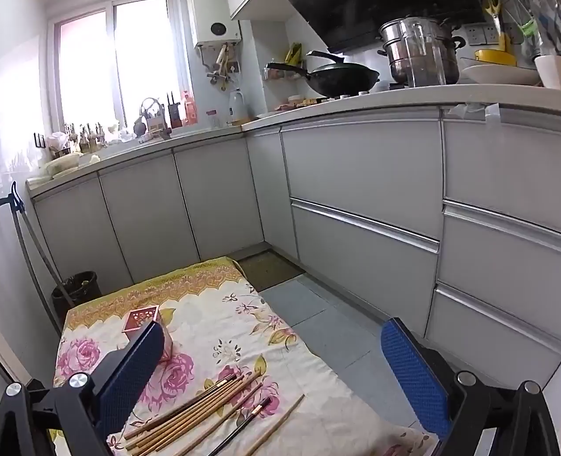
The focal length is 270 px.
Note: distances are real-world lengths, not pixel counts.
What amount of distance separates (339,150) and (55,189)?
130.6 cm

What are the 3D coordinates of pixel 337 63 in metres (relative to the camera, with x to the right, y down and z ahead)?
(0.241, -0.699, 0.974)

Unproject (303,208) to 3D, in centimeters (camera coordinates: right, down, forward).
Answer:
(9.6, -8.3, 114.9)

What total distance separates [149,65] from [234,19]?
729 mm

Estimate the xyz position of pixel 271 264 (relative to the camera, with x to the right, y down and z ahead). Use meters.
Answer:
(-0.051, 0.208, 1.533)

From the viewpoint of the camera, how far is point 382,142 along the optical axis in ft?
2.217

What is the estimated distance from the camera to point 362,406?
33.8 centimetres

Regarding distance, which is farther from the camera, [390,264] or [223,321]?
[390,264]

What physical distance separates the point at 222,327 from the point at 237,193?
3.305 feet

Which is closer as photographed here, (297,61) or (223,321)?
(223,321)

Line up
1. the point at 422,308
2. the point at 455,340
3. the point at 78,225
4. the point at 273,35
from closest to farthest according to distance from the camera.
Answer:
the point at 455,340, the point at 422,308, the point at 78,225, the point at 273,35

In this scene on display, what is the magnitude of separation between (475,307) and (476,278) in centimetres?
8.2

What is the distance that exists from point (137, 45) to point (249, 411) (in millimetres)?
2327

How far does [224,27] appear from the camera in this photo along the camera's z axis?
5.044 ft

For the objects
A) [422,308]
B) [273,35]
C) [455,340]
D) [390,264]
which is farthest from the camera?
[273,35]

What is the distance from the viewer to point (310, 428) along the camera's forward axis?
12.39 inches

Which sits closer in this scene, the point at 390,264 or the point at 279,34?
the point at 390,264

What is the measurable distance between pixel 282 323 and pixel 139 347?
51.9 centimetres

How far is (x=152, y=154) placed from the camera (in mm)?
1218

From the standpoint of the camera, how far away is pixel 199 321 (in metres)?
0.617

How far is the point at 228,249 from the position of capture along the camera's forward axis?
61.24 inches

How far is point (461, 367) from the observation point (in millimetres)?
585

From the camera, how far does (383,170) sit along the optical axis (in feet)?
2.309
